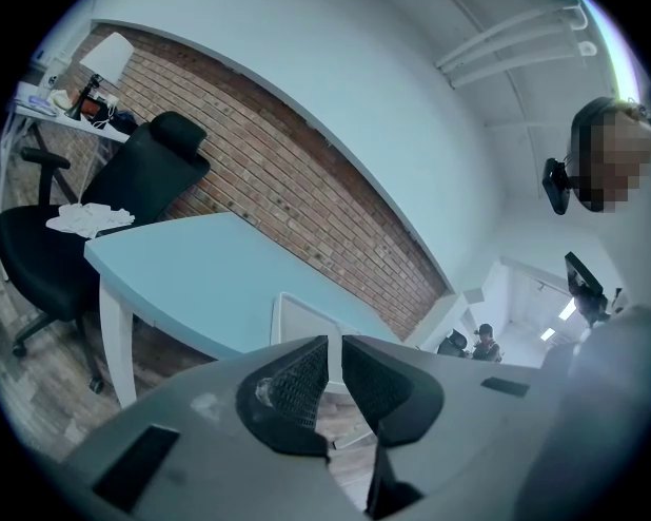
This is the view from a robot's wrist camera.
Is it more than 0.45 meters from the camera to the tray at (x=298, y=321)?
no
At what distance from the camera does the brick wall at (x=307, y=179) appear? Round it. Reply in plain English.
0.90 meters from the camera.
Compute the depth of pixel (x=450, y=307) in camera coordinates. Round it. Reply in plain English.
Estimated at 1.47 meters.
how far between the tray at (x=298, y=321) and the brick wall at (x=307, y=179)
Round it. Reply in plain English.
Around 0.83 meters, point to point.
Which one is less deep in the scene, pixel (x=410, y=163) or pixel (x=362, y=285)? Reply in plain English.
Pixel (x=410, y=163) is closer to the camera.
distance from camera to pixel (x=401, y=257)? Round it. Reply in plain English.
About 1.28 meters from the camera.
